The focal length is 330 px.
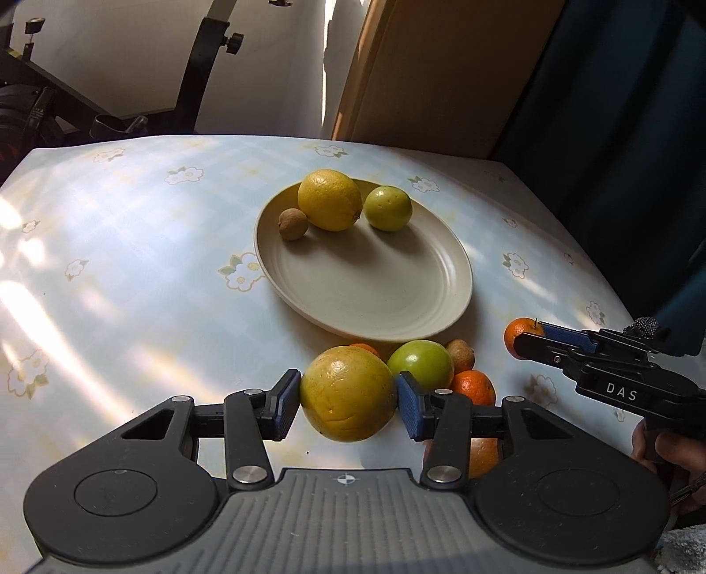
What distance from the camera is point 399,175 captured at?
42.7 cm

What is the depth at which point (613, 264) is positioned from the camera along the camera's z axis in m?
0.462

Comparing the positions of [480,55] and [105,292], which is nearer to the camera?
[105,292]

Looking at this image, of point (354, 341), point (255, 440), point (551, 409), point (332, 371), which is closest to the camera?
point (255, 440)

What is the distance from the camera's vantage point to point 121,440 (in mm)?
61

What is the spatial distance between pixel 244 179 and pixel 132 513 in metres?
0.352

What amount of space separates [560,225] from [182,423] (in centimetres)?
62.6

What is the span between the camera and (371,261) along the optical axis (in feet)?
0.986

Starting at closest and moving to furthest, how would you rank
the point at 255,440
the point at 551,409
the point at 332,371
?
the point at 255,440 < the point at 332,371 < the point at 551,409

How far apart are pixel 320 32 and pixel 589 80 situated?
23.25 inches

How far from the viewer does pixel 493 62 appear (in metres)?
0.413

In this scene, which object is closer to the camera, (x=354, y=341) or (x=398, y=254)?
(x=354, y=341)

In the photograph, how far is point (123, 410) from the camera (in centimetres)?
16.8

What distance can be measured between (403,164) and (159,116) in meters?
0.593

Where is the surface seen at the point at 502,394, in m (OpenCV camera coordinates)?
(0.131, 0.082, 0.250)

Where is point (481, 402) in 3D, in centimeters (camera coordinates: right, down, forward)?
(9.0, 7.0, 20.4)

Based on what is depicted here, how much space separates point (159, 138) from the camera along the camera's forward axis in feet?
1.206

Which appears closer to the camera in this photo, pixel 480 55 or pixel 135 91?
pixel 480 55

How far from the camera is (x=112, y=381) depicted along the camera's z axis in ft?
0.579

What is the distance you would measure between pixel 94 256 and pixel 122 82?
886mm

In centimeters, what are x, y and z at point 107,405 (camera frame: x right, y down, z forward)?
(-15.9, 7.0, 16.6)

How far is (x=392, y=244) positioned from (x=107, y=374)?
27.4 centimetres

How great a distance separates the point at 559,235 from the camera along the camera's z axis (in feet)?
1.533
